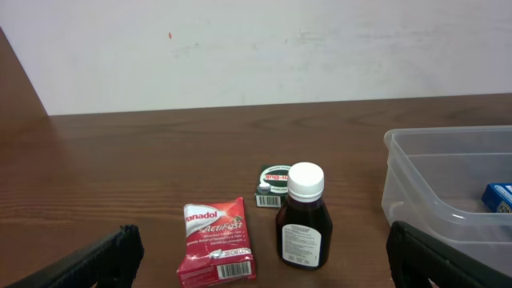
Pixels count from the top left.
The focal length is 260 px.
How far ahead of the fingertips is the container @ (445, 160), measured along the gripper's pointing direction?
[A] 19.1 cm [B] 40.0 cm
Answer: [A] 19.1 cm
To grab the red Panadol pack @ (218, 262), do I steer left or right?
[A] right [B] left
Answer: [B] left
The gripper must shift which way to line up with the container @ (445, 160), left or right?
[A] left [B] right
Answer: [B] right
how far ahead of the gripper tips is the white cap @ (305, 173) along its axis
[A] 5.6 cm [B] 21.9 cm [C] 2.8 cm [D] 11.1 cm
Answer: [D] 11.1 cm
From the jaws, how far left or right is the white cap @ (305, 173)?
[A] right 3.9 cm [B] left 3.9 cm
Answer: [A] right 3.9 cm
